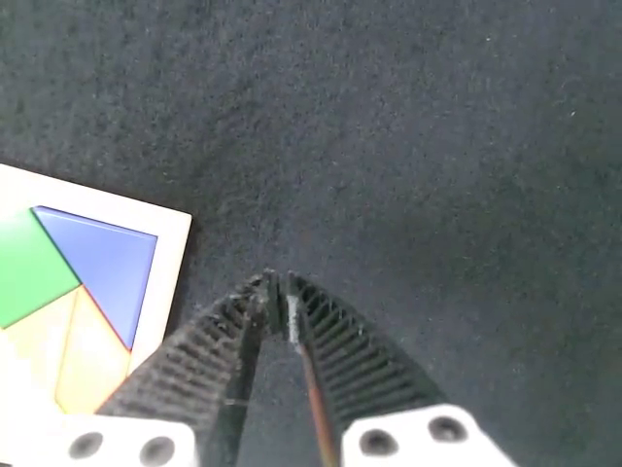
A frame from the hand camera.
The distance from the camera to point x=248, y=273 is 186 millimetres.
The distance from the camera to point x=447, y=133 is 186 millimetres.
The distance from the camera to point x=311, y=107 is 180 millimetres.
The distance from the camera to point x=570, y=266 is 199 millimetres.
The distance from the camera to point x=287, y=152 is 182 millimetres.
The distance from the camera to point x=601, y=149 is 194 millimetres.
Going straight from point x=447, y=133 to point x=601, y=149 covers 70 millimetres.
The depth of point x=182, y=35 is 173 millimetres.
